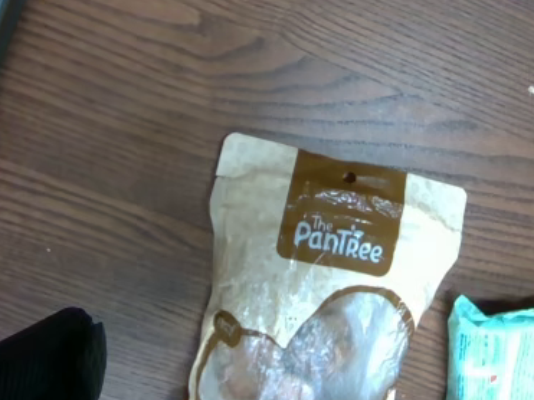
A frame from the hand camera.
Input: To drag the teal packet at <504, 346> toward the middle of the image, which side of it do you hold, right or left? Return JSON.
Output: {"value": "left"}
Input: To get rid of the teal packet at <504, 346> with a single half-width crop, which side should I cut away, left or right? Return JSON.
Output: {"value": "right"}
